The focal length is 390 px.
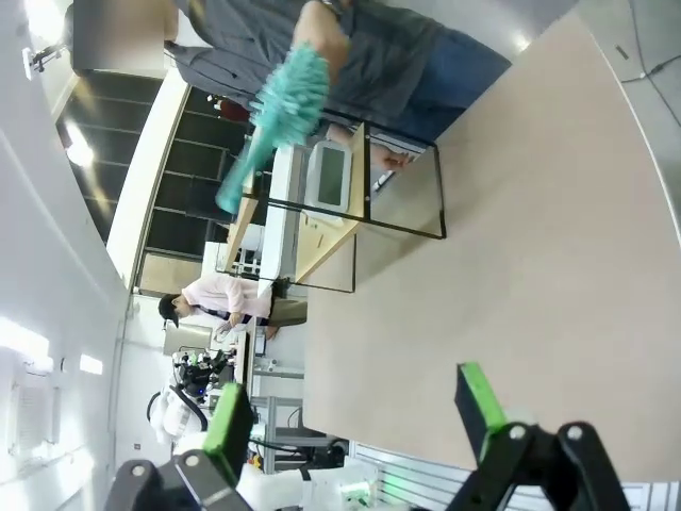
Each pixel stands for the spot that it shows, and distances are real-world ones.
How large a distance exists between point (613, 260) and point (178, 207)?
5069 mm

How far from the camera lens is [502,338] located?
1.862ft

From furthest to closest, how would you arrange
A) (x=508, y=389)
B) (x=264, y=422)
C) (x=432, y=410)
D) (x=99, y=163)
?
(x=99, y=163), (x=264, y=422), (x=432, y=410), (x=508, y=389)

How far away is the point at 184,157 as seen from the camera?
4821 millimetres

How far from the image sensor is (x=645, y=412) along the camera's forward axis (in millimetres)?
294

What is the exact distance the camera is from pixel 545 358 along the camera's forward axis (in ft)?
1.53

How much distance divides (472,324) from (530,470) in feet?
1.99

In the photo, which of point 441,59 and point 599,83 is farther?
point 441,59

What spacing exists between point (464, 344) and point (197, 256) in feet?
15.08

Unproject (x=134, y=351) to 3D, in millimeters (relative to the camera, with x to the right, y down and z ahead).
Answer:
(-2549, 1078, 4455)

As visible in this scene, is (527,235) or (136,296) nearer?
(527,235)

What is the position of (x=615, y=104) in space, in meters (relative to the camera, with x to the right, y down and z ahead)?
(0.359, -0.207, 0.371)

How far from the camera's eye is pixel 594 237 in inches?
16.22

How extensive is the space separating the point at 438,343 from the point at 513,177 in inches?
14.01

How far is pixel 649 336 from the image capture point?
31.1 centimetres

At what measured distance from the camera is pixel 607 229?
0.39m

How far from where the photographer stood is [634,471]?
282 mm
